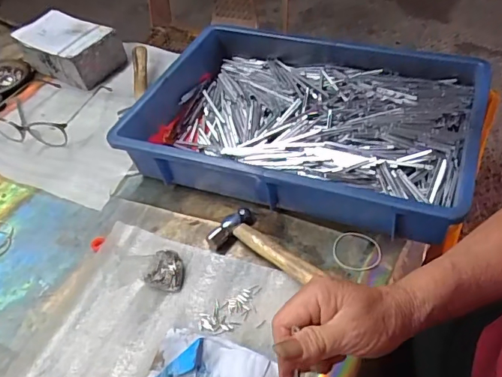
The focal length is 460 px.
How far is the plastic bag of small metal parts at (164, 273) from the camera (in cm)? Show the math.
Edge pixels: (164, 250), (164, 292)
True size ~ 4.6 cm
Apparent size = 292 - 250 = 42 px
Depth = focal length * true size / apparent size = 460 * 4.6 / 42 = 50.4 cm
